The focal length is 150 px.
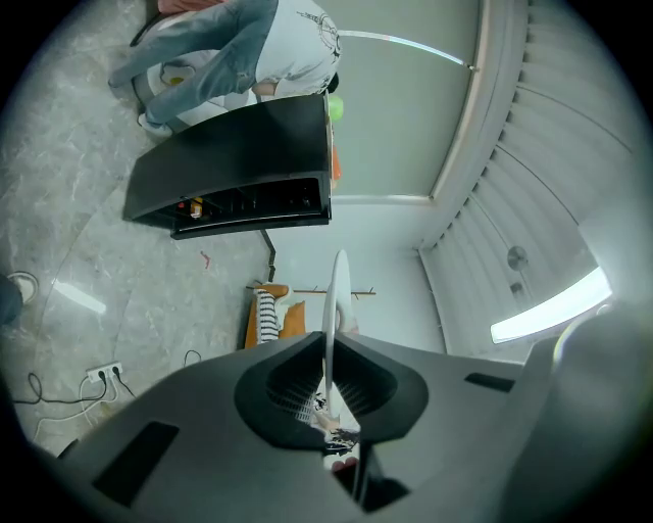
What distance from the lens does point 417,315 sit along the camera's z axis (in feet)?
6.521

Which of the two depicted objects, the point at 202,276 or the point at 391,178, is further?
the point at 391,178

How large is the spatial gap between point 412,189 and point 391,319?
1795mm

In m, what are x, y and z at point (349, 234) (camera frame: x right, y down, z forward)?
(0.364, -0.331, 2.278)

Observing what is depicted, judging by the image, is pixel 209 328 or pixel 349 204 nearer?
pixel 209 328

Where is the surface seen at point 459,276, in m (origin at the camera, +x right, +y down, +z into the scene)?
(1.862, 0.273, 1.744)

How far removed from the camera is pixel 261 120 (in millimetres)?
292

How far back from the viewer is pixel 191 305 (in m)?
0.911

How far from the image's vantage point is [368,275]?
2.343 metres

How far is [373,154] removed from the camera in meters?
1.496

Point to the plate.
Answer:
(335, 296)

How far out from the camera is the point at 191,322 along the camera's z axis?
0.884 m

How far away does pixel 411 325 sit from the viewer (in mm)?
1918

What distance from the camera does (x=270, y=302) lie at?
1.611 metres

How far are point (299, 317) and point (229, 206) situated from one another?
4.950ft

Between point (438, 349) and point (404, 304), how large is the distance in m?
0.829

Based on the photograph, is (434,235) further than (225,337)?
Yes

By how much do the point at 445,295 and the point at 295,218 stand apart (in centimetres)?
246.6
